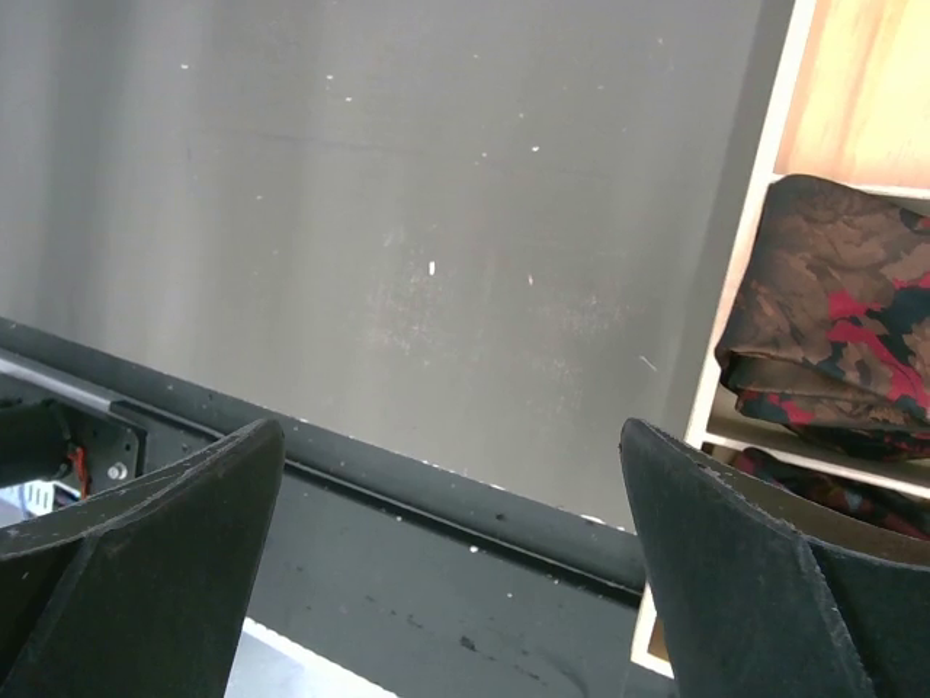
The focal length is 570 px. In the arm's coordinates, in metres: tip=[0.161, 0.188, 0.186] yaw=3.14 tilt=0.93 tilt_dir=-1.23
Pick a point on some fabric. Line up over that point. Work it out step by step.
Fabric: at (824, 342)
Spot straight below the gripper: (585, 386)
Error right in the image ≈ 0.099 m
Error up in the image ≈ 0.024 m
Image right, in the arm's axes = (cos(yaw), sin(yaw)) = (cos(3.14), sin(3.14)) = (-1.000, 0.002)
Image up, in the arm's axes = (-sin(yaw), cos(yaw)) = (-0.002, -1.000)
Move = error right * image right + error up * image up = 0.099 * (-1.000, 0.002) + 0.024 * (-0.002, -1.000) = (-0.099, -0.024) m
Goal = tip + move = (0.161, 0.188) + (-0.099, -0.024) = (0.062, 0.164) m
Length of the move = sqrt((-0.099)^2 + (-0.024)^2) = 0.102 m
Lined up before moving (within 0.02 m)? 0.102 >= 0.02, so no
